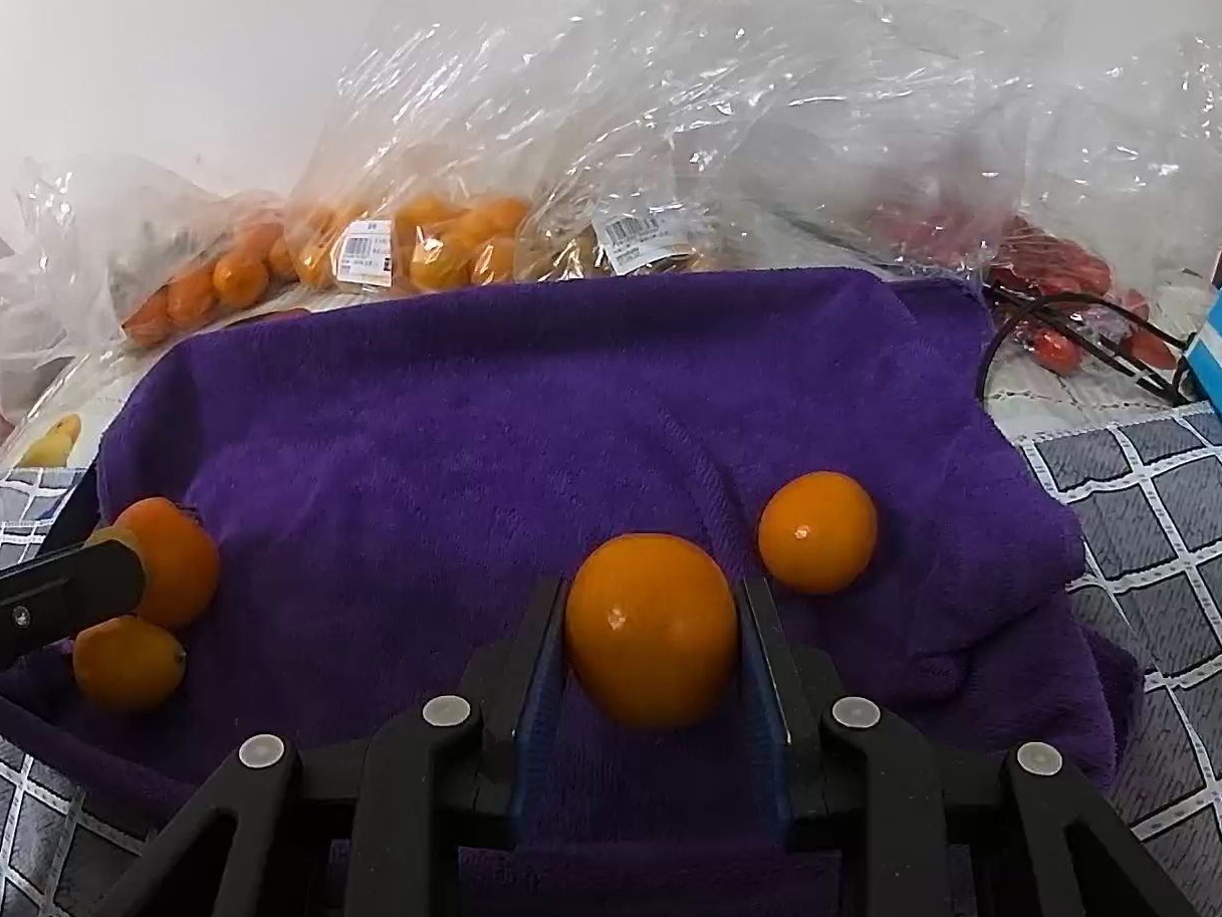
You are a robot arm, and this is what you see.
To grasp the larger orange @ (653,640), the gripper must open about 0.03 m.
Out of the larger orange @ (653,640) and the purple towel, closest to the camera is the larger orange.
